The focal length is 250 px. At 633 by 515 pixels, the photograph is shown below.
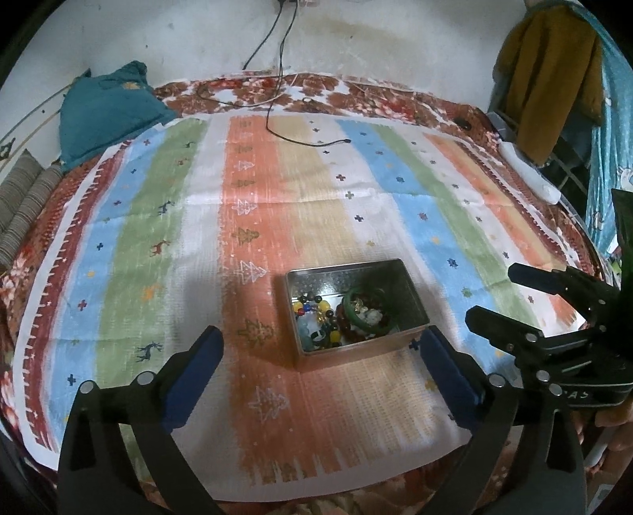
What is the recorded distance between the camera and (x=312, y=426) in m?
0.20

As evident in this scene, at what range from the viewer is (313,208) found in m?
0.40

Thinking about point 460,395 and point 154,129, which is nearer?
point 460,395

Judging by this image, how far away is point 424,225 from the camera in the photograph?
423mm

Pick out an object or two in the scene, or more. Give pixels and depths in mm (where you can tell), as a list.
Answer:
- green bangle (367, 313)
- black cable (302, 143)
- teal cushion (107, 110)
- mustard garment (552, 86)
- striped cloth (277, 198): 406 mm

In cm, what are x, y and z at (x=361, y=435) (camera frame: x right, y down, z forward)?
(4.4, 17.7, 19.4)

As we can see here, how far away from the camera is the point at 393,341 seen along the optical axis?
0.760ft

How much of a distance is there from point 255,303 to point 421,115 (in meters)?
0.99

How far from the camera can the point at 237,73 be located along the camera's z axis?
74.8 centimetres

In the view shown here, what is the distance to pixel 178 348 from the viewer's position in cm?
22.7

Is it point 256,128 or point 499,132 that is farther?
point 499,132

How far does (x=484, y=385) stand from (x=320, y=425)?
7.65 inches

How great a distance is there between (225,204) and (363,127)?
0.51 meters

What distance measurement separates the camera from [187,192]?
0.38 meters

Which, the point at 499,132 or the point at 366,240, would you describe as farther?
the point at 499,132

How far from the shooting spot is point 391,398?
226mm

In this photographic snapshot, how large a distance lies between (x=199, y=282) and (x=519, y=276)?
0.35 metres

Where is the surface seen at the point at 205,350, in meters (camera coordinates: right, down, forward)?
(-0.048, 0.039, 0.091)
